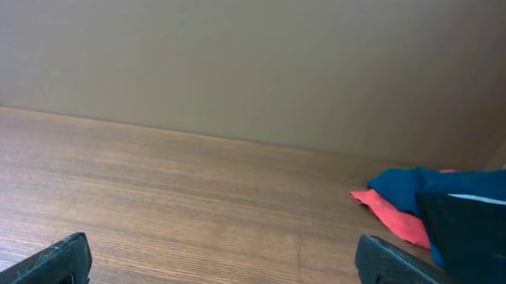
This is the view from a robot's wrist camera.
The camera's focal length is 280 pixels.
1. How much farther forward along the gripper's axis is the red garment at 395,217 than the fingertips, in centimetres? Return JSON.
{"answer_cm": 27.1}
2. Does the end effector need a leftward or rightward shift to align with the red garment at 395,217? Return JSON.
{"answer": "right"}
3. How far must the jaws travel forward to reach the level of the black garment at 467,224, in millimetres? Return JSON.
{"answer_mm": 213}
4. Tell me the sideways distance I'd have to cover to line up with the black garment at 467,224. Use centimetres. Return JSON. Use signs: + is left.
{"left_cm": -30.7}
